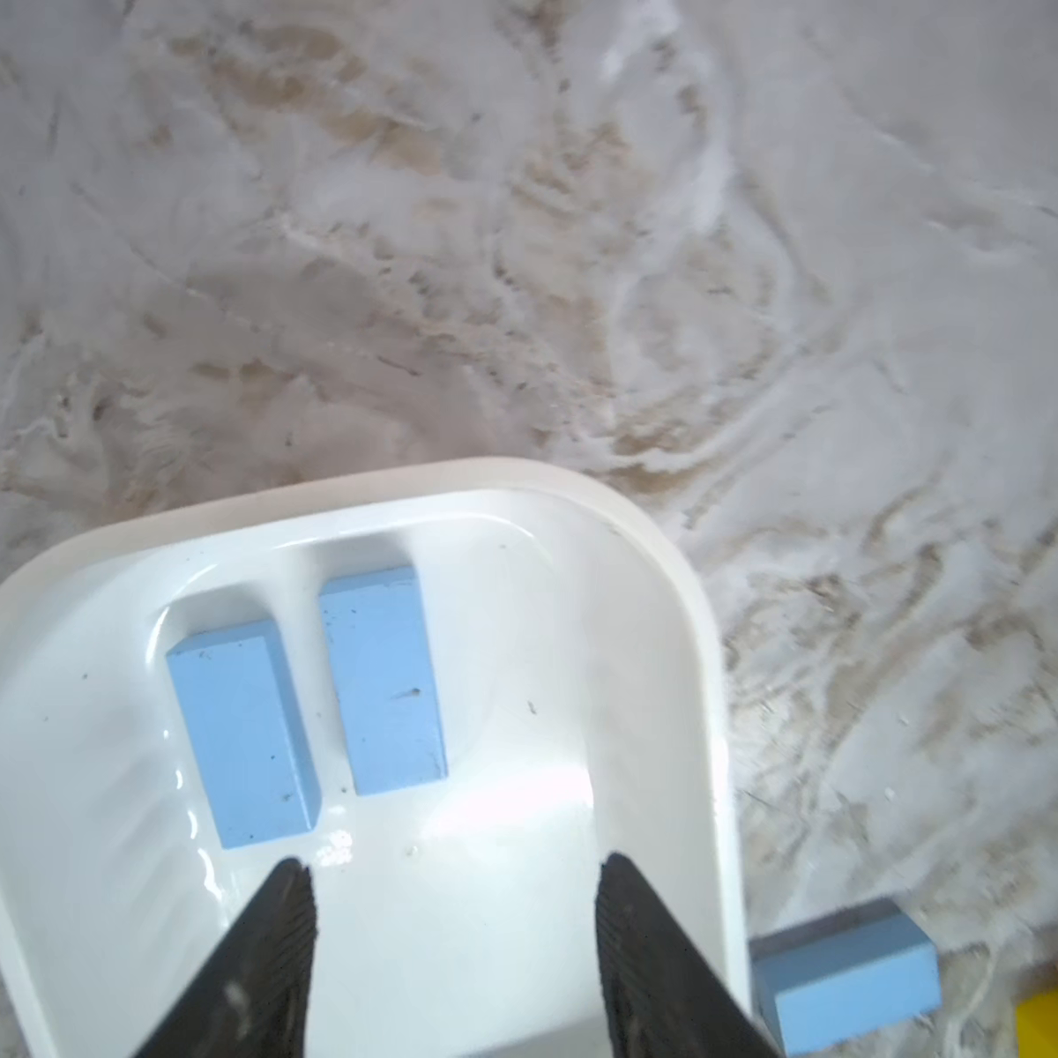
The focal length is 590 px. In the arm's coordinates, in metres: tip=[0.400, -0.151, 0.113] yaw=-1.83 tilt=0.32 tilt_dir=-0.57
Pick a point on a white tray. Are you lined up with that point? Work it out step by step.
White tray: at (570, 626)
Going straight down, the gripper lands at: (431, 682)
Gap right in the picture ≈ 0.045 m
Gap up in the picture ≈ 0.010 m
Picture right, in the arm's axes = (cos(yaw), sin(yaw)) = (cos(-1.83), sin(-1.83)) = (-0.256, -0.967)
Picture up, in the arm's axes = (-sin(yaw), cos(yaw)) = (0.967, -0.256)
Move = gap right · picture right + gap up · picture up = 0.045 · (-0.256, -0.967) + 0.010 · (0.967, -0.256) = (-0.002, -0.046) m
Target = tip + move = (0.400, -0.151) + (-0.002, -0.046) = (0.398, -0.197) m
Distance to move = √((-0.002)² + (-0.046)²) = 0.046 m
Lined up (within 0.02 m)? 0.046 ≥ 0.02, so no
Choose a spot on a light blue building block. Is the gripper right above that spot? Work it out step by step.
Light blue building block: at (859, 979)
Going straight down, the gripper lands at: (431, 682)
Gap right in the picture ≈ 0.151 m
Gap up in the picture ≈ -0.114 m
Picture right, in the arm's axes = (cos(yaw), sin(yaw)) = (cos(-1.83), sin(-1.83)) = (-0.256, -0.967)
Picture up, in the arm's axes = (-sin(yaw), cos(yaw)) = (0.967, -0.256)
Move = gap right · picture right + gap up · picture up = 0.151 · (-0.256, -0.967) + (-0.114) · (0.967, -0.256) = (-0.149, -0.117) m
Target = tip + move = (0.400, -0.151) + (-0.149, -0.117) = (0.251, -0.268) m
Distance to move = √((-0.149)² + (-0.117)²) = 0.189 m
Lined up (within 0.02 m)? 0.189 ≥ 0.02, so no
